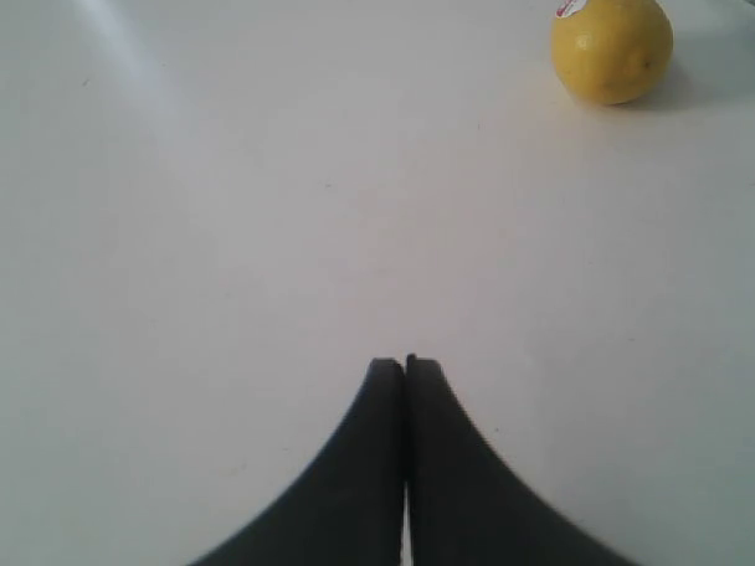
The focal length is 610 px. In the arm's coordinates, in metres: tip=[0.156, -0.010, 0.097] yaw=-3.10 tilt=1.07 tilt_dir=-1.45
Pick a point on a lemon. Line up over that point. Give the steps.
Lemon: pixel (611, 44)
Spot straight below the gripper: (448, 550)
Error right in the picture ≈ 0.092 m
Error up in the picture ≈ 0.203 m
Picture right, in the arm's axes = (cos(yaw), sin(yaw)) = (cos(-3.10), sin(-3.10)) = (-0.999, -0.042)
Picture up, in the arm's axes = (-sin(yaw), cos(yaw)) = (0.042, -0.999)
Move = error right × picture right + error up × picture up = 0.092 × (-0.999, -0.042) + 0.203 × (0.042, -0.999) = (-0.083, -0.207) m
New position = tip + move = (0.156, -0.010) + (-0.083, -0.207) = (0.073, -0.217) m
Distance to move = √((-0.083)² + (-0.207)²) = 0.223 m
Lined up before moving (within 0.02 m)? 0.223 ≥ 0.02, so no
